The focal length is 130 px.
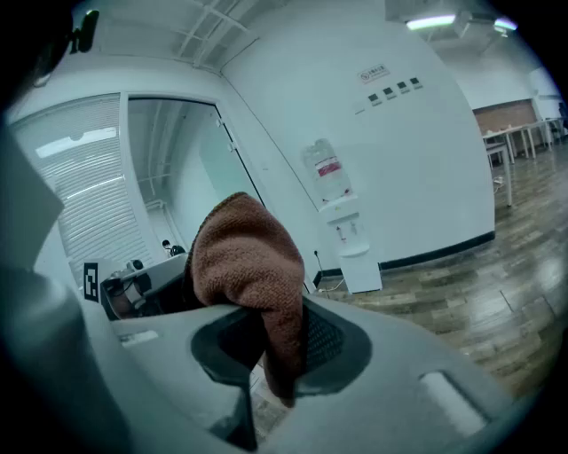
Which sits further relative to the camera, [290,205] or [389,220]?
[290,205]

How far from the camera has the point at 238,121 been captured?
117.5 cm

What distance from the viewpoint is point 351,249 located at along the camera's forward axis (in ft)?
3.168

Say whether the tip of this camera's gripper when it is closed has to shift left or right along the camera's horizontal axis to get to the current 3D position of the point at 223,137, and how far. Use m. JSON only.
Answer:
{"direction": "left", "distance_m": 0.626}

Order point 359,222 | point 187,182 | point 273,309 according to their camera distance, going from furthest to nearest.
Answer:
1. point 187,182
2. point 359,222
3. point 273,309

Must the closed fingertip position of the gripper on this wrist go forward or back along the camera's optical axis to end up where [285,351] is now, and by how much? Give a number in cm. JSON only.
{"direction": "back", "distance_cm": 3.1}

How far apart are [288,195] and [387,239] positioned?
3.444ft

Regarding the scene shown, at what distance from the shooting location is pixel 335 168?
0.851m

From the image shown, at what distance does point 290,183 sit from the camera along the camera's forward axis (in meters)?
1.316

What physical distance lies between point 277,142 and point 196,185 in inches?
73.32

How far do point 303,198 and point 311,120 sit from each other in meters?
0.725

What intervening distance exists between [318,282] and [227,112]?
7.280ft

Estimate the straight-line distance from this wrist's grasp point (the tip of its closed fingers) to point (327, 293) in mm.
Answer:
1428

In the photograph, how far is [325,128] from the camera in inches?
37.00

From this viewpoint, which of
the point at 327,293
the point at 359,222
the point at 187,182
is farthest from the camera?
the point at 187,182

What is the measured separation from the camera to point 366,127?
0.779m

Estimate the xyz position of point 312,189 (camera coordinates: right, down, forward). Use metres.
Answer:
(0.277, -0.362, 1.225)

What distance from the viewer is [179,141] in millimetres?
2035

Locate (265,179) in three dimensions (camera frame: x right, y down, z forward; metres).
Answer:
(-0.180, -0.487, 1.308)

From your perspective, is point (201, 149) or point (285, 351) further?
point (201, 149)

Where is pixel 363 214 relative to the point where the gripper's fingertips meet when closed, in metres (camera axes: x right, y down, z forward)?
(0.552, -0.144, 0.726)

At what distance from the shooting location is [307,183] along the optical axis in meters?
1.228

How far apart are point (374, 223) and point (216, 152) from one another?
183.7 cm

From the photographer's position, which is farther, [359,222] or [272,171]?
[272,171]

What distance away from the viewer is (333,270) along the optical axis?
147.0cm

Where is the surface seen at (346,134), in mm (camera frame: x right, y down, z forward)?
(501, -742, 881)

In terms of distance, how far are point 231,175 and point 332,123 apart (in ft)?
3.701
